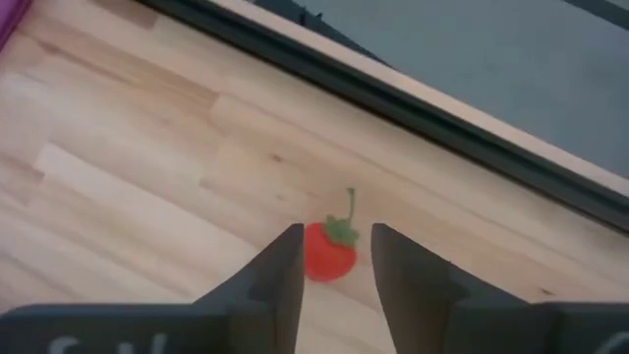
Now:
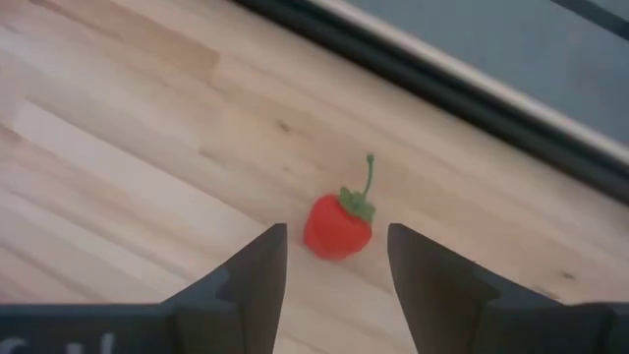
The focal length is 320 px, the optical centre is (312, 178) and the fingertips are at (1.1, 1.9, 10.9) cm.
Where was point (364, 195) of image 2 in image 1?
[349, 222]
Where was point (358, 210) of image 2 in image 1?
[341, 238]
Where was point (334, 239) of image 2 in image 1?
[323, 263]
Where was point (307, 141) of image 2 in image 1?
[298, 171]
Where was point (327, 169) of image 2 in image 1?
[317, 197]
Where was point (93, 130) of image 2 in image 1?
[105, 166]
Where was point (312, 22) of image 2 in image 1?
[303, 63]
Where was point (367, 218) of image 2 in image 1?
[350, 245]
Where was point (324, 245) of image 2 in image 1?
[314, 269]
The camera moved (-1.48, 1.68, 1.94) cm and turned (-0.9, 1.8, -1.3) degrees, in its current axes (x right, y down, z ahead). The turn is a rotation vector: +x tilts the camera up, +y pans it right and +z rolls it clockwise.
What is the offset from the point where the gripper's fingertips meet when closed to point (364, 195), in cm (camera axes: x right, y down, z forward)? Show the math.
Match in image 1: (349, 222)
Lens distortion: small
With the camera's turn undone = (349, 222) rotated by (0.9, -1.8, 1.3) degrees = (338, 217)
Disparity in x = 338 - 364 = -26 px
Pixels from centre = 338 - 312 = 26 px
Depth = (focal length * move right - pixels from centre * move ahead) / disparity = (320 * (-1.48) - 26 * 1.94) / (-26) = (-473.6 - 50.44) / (-26) = -524.04 / (-26) = 20.2 cm
Right of the camera = (x - centre x) * depth / focal length = (364 - 312) * 20.2 / 320 = 3.3 cm
Down from the camera = (y - centre y) * depth / focal length = (195 - 178) * 20.2 / 320 = 1.1 cm
From the fingertips = (right, down, depth) - fingertips = (3.3, 1.1, 20.2) - (1.1, 1.9, 10.9) = (2.2, -0.8, 9.3) cm
Would the fingertips close on that exact spot? no
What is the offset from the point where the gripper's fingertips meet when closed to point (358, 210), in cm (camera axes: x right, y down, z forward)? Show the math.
Match in image 1: (341, 238)
Lens distortion: small
With the camera's turn undone = (341, 238) rotated by (0.9, -1.8, 1.3) degrees = (330, 233)
Disparity in x = 330 - 358 = -28 px
Pixels from centre = 330 - 312 = 18 px
Depth = (focal length * move right - pixels from centre * move ahead) / disparity = (320 * (-1.48) - 18 * 1.94) / (-28) = (-473.6 - 34.92) / (-28) = -508.52 / (-28) = 18.2 cm
Right of the camera = (x - centre x) * depth / focal length = (358 - 312) * 18.2 / 320 = 2.6 cm
Down from the camera = (y - centre y) * depth / focal length = (210 - 178) * 18.2 / 320 = 1.8 cm
From the fingertips = (right, down, depth) - fingertips = (2.6, 1.8, 18.2) - (1.1, 1.9, 10.9) = (1.5, -0.1, 7.3) cm
Would the fingertips close on that exact spot? no
